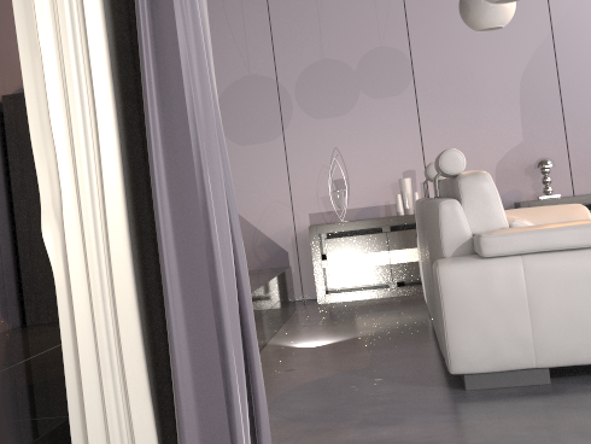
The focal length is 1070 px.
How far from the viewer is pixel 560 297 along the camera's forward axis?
376cm

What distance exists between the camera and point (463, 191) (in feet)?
13.3

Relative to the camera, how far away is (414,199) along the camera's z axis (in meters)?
7.74

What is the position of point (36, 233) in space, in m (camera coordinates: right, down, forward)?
(-1.19, 0.05, 4.83)

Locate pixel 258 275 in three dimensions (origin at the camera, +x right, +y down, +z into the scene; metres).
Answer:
(-0.23, 0.34, 6.76)

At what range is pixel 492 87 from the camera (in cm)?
793

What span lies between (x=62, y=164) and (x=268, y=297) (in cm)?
408

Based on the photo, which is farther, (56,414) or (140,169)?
(140,169)

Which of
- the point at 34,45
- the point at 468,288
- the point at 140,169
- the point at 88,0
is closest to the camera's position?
the point at 34,45

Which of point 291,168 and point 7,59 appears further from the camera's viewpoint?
point 291,168

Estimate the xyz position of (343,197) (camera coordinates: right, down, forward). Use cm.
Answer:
(34, -18, 780)

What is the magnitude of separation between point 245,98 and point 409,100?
1.22 meters

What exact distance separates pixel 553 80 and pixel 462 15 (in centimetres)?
204

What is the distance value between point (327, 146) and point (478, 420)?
4.87 metres

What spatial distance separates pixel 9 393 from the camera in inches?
109

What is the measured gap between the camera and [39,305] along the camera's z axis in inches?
190

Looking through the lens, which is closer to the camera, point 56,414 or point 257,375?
point 56,414

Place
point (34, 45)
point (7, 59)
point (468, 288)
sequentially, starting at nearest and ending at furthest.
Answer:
point (34, 45) → point (468, 288) → point (7, 59)

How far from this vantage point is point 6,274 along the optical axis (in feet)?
15.6

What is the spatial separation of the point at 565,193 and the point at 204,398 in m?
5.97

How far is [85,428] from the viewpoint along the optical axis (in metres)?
1.92

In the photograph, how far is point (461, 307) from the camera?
149 inches

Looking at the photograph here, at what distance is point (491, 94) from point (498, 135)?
302 mm
